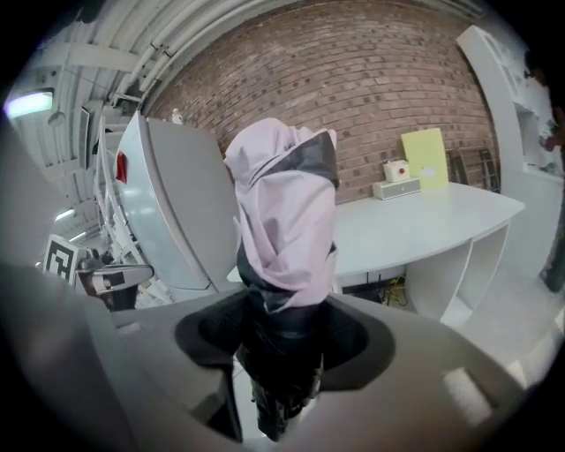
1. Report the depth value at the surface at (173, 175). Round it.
~46 centimeters
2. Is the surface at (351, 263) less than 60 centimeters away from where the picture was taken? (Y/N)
Y
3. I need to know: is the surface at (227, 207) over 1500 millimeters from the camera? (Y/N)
N
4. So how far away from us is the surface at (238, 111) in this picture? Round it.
~72 centimeters
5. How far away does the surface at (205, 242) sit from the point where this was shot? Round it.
~57 centimeters
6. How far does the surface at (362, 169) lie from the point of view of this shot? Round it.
~68 centimeters
